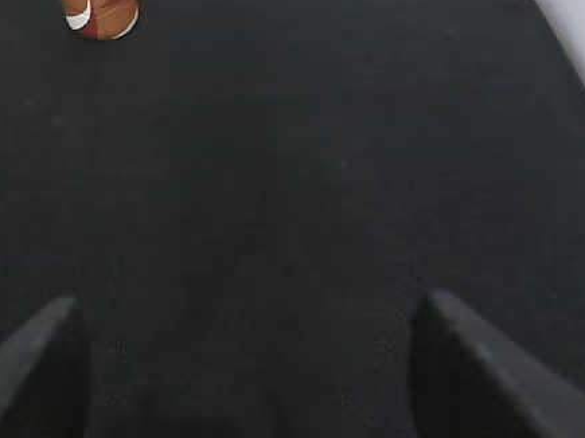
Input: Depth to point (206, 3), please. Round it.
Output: ~20 in
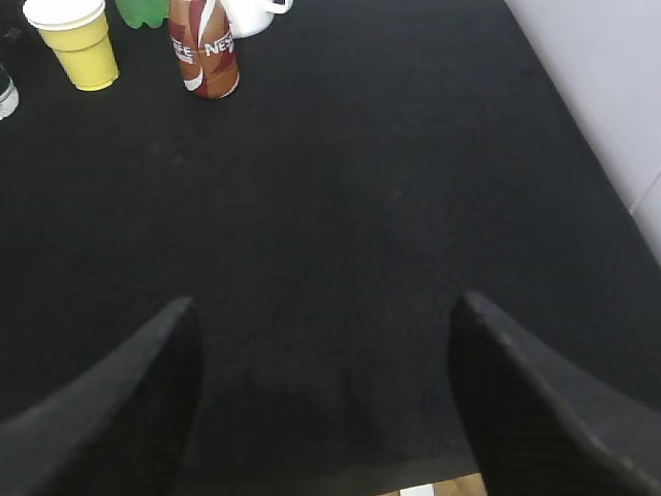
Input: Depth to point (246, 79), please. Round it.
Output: ~20 in
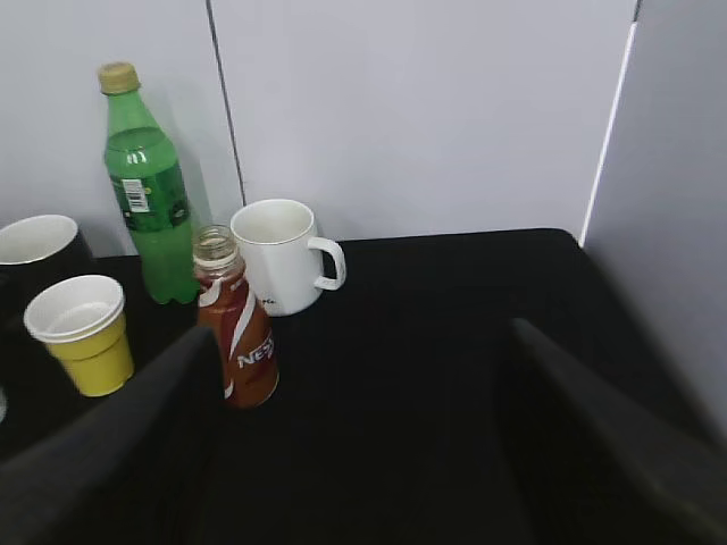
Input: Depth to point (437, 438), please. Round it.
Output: ~16 in
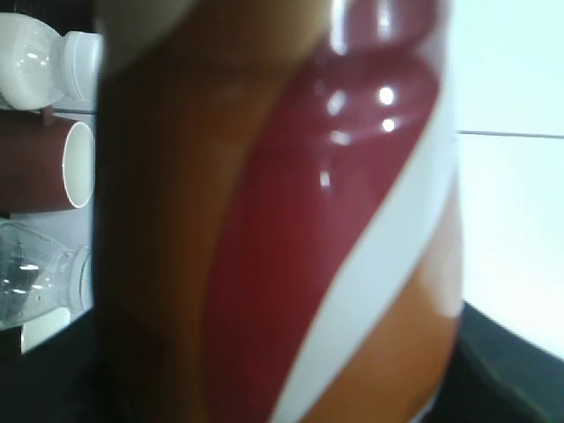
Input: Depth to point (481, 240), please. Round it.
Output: ~19 in
